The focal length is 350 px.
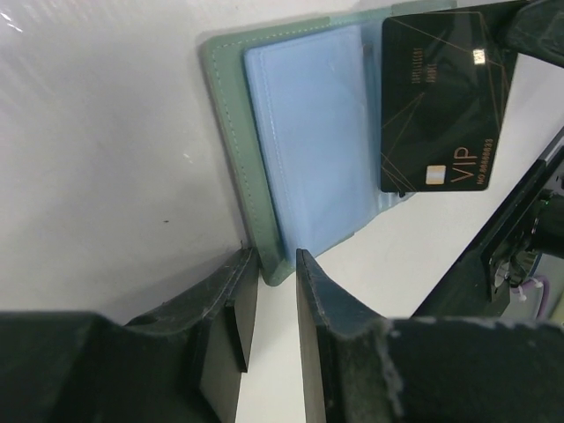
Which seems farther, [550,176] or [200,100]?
[550,176]

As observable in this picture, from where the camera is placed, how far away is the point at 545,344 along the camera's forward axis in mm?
33

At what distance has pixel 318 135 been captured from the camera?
0.479 feet

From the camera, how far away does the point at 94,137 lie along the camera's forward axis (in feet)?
0.341

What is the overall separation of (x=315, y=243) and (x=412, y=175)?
0.063 meters

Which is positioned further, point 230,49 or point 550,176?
point 550,176

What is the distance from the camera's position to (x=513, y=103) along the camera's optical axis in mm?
273

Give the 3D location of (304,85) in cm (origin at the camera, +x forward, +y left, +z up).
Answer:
(13.5, -0.7, 5.1)

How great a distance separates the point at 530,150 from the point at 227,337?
0.353 meters

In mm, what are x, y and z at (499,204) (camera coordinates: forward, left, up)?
(310, -194, 9)

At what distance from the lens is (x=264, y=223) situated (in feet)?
0.479

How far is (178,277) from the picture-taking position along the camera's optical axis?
13.3cm

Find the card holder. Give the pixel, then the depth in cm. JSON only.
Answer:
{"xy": [308, 133], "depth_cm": 14.3}

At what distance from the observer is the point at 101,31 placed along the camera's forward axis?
0.321 ft

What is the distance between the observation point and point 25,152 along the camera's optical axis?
0.095m

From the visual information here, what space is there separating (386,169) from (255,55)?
0.091m

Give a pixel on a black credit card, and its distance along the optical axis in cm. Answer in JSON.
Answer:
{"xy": [435, 101], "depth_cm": 15.6}

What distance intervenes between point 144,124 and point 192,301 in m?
0.061

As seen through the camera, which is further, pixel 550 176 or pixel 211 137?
pixel 550 176
